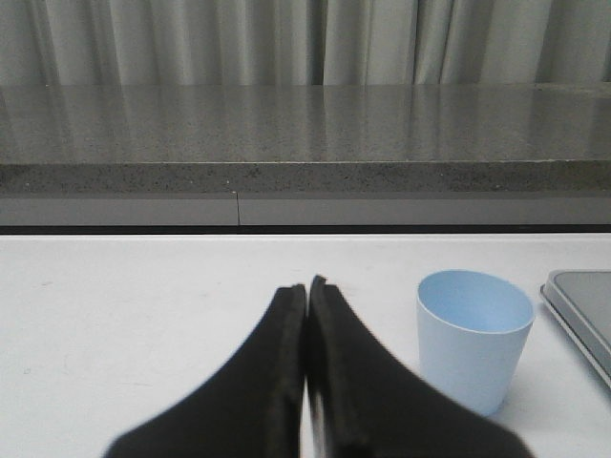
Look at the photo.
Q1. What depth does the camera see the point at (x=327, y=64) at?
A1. Around 113.8 cm

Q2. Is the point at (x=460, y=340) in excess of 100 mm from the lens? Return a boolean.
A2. True

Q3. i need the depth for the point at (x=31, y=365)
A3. Around 38.2 cm

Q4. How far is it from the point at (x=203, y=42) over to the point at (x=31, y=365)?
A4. Around 93.8 cm

